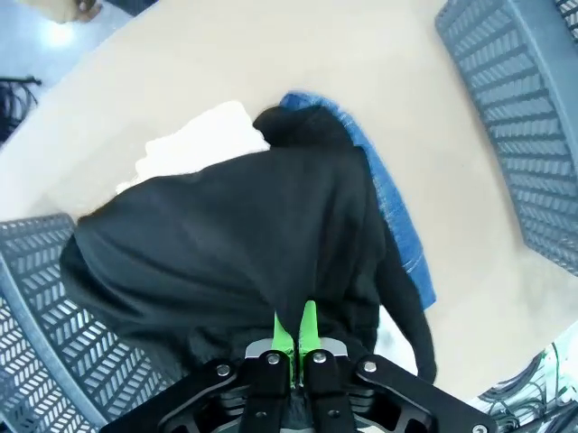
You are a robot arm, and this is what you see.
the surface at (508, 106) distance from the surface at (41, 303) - 436mm
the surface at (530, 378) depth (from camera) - 469mm
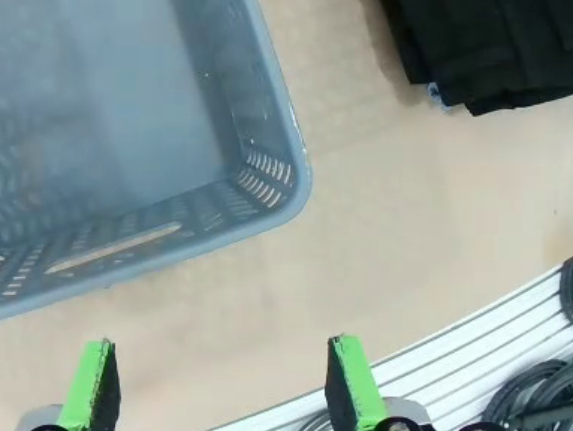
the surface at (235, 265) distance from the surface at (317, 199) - 78mm
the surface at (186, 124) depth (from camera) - 367mm
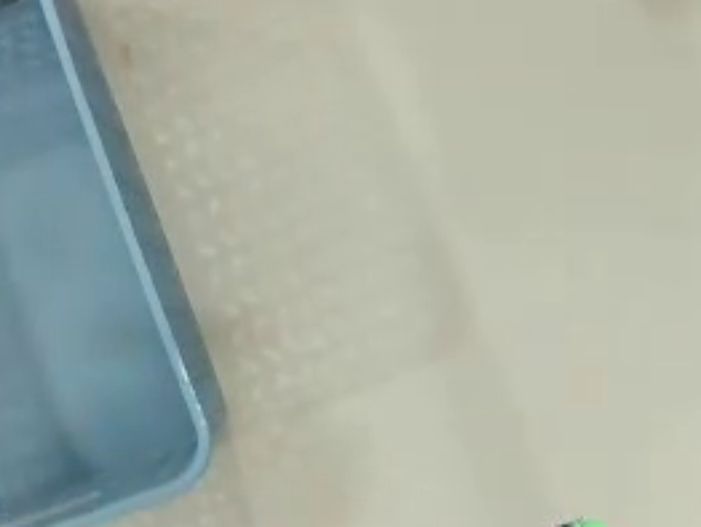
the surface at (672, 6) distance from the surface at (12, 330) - 429mm
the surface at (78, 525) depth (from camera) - 405mm
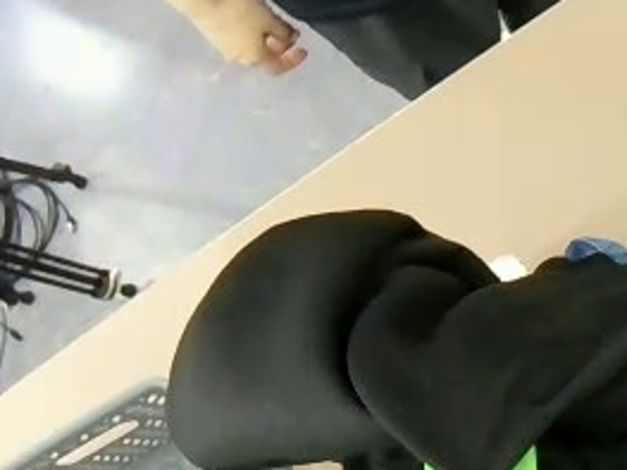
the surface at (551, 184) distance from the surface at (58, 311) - 1537mm
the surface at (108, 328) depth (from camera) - 746mm
